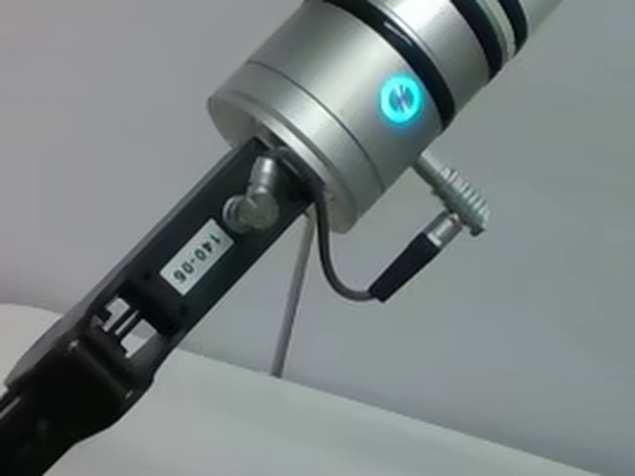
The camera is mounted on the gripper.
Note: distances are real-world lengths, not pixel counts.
- line length the point at (617, 432) to the point at (539, 238): 0.12 metres
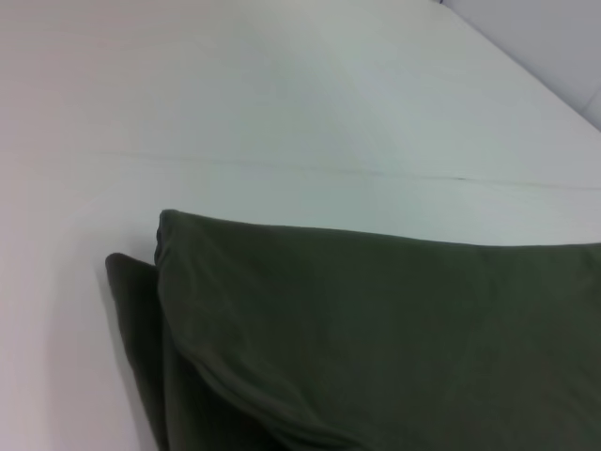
- line length the shirt at pixel (376, 339) to the point at (39, 206): 0.20 metres
